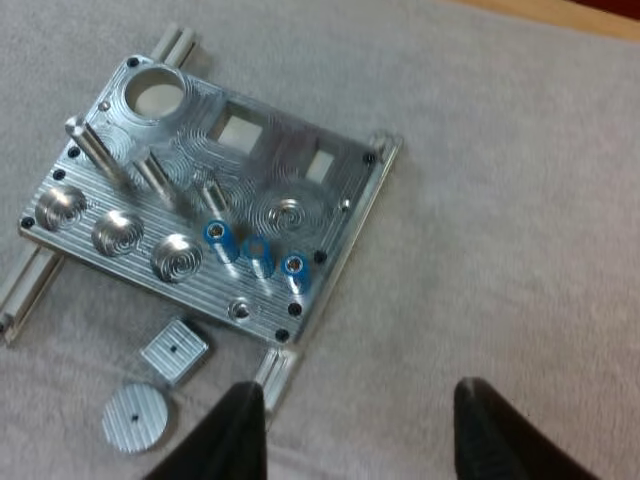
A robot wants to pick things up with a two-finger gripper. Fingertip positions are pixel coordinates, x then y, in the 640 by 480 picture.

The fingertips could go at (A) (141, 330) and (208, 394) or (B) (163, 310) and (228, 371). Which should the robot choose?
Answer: A

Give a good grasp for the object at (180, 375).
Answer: [[149, 333], [210, 379]]

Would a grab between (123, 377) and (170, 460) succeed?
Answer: Yes

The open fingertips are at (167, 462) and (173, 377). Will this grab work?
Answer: No

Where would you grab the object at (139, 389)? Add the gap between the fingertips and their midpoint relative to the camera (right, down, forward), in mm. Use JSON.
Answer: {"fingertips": [[131, 367], [159, 473]], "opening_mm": 86, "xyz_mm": [-144, 134, 484]}

